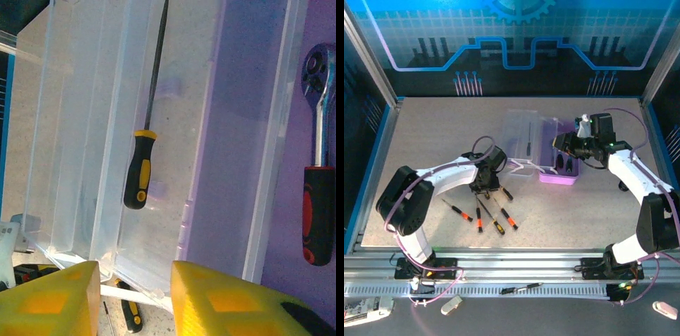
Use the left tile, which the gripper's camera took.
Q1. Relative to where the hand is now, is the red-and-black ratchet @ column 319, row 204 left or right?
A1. right

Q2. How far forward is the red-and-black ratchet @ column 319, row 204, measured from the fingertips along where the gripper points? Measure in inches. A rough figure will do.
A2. 3

